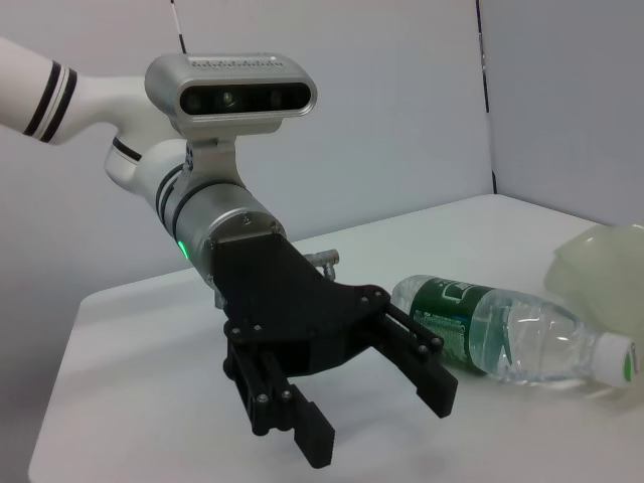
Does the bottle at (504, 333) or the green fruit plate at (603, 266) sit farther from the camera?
I think the green fruit plate.
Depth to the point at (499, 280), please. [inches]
I'd say 24 in.
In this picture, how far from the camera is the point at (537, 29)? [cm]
I'd estimate 73 cm.
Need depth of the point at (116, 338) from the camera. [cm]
About 63 cm.
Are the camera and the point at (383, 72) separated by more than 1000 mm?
Nope
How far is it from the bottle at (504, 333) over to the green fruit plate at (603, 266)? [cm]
14 cm
